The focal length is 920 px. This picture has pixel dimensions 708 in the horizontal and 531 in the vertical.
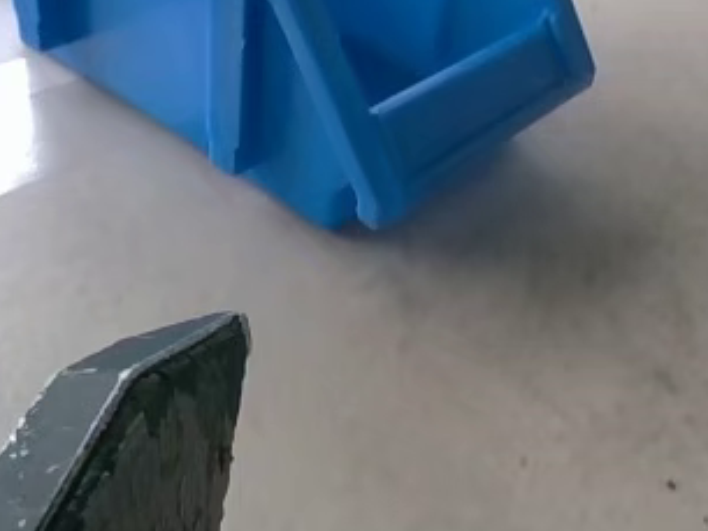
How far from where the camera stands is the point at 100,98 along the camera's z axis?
0.31 meters

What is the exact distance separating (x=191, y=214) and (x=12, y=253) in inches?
1.89

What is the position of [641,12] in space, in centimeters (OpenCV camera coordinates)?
(13.2, -11.7, 41.4)

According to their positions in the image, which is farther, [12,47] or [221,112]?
[12,47]

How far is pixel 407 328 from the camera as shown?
0.25 m

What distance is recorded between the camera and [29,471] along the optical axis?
6.9 centimetres

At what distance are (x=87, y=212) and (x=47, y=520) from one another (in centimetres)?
21.3

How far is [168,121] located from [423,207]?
0.273 feet

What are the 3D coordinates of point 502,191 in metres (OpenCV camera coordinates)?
(0.049, -0.025, 0.302)

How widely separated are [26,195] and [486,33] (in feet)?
0.50

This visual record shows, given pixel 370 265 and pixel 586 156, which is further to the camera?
pixel 586 156

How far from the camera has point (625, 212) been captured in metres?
0.30

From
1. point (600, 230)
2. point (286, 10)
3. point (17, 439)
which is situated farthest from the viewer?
point (600, 230)

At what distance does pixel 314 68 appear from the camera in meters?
0.23

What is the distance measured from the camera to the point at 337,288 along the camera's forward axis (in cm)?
25.9

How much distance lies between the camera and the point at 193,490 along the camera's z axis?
0.282 feet

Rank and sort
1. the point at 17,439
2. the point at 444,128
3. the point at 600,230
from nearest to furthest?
the point at 17,439
the point at 444,128
the point at 600,230

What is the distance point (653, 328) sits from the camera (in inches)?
10.16

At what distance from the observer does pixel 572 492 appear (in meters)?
0.21

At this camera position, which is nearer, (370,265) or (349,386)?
(349,386)

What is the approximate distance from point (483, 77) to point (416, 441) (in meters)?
0.11

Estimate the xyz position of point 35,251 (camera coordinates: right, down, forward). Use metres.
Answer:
(-0.082, -0.003, 0.254)

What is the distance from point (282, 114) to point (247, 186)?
0.126 ft
